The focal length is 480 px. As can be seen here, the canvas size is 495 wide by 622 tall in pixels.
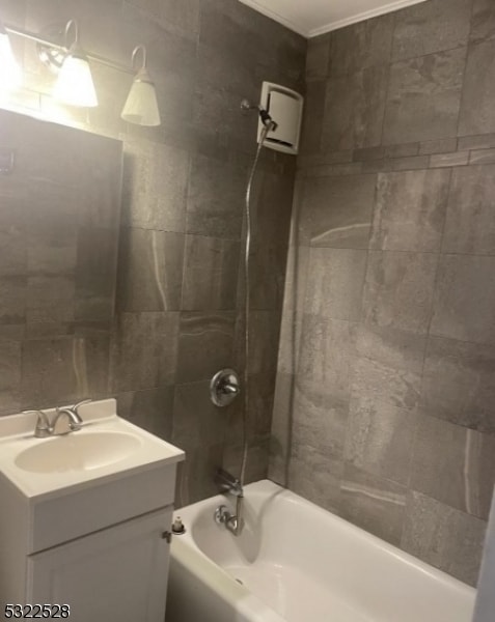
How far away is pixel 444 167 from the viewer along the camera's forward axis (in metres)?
1.82

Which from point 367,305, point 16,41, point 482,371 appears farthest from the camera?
point 367,305

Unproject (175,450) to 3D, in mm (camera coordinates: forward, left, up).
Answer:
(1512, 227, -443)

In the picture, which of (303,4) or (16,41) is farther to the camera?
(303,4)

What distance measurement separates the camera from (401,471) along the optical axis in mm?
1971

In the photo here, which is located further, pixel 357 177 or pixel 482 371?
pixel 357 177

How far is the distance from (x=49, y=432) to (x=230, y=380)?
0.84 m

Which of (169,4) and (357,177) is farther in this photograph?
(357,177)

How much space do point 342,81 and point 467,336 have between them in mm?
1245

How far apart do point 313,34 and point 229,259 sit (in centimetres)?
115

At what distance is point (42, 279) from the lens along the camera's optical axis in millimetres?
1549

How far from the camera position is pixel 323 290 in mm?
2223

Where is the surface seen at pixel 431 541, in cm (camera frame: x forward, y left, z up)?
(188, -73, -91)

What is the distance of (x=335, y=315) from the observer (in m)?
2.18

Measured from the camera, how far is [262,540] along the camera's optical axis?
2275 millimetres

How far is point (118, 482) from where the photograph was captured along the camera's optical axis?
4.42ft

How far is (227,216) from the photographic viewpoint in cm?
205

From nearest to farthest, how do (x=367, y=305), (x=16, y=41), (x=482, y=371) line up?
(x=16, y=41) → (x=482, y=371) → (x=367, y=305)

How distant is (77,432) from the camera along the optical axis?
1625mm

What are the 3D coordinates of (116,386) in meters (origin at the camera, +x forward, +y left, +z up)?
(1.81, 0.50, -0.29)

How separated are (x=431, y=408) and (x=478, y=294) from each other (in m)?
0.48

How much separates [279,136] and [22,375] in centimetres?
147

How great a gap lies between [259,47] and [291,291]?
1098mm
